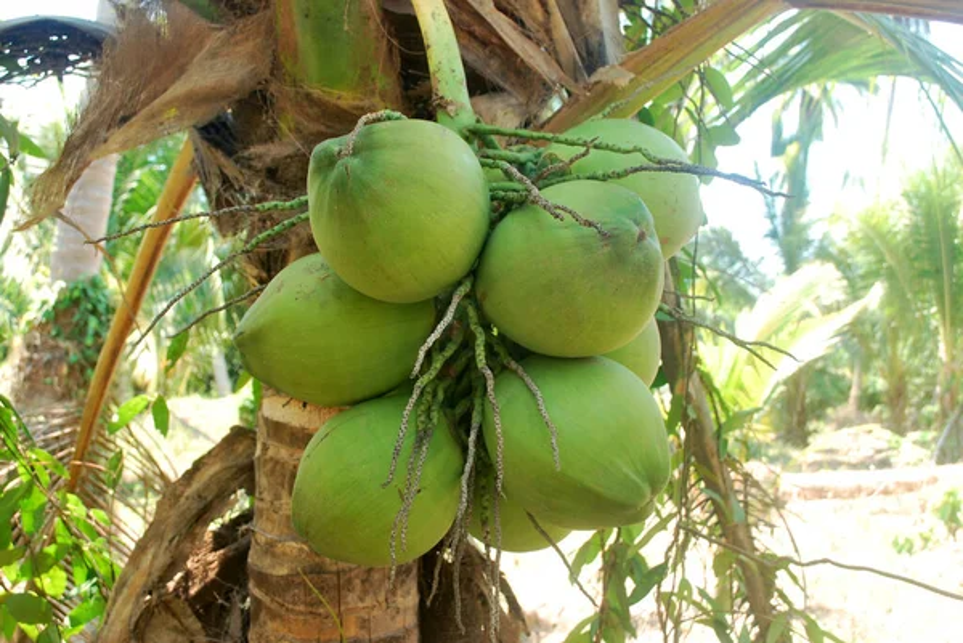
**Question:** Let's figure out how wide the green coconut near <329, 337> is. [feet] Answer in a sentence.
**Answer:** In reality, the green coconut near <329, 337> is 0.5 feet wide.

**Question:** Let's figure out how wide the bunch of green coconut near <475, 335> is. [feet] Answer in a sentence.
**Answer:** In reality, the bunch of green coconut near <475, 335> is 1.6 feet wide.

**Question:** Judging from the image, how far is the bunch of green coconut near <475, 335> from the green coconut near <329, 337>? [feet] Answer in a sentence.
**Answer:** The distance separating the bunch of green coconut near <475, 335> and the green coconut near <329, 337> is roughly 0.6 feet.

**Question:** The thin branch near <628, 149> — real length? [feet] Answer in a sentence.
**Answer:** The overall length of the thin branch near <628, 149> works out to 1.3 feet.

